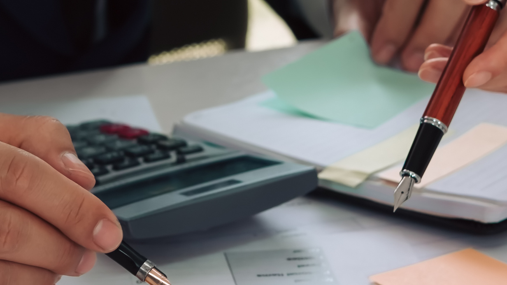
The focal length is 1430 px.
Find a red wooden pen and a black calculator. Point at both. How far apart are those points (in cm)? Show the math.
Red wooden pen: pixel (473, 38), depth ~ 58.5 cm
Black calculator: pixel (180, 179), depth ~ 60.2 cm
Difference across the image ~ 13.4 cm
Depth difference = 60.2 - 58.5 = 1.7 cm
Distance = sqrt(difference across the image**2 + depth difference**2) = sqrt(13.4**2 + 1.7**2) = 13.5 cm
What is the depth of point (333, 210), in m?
0.624
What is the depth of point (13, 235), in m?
0.492
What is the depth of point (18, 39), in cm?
85.8
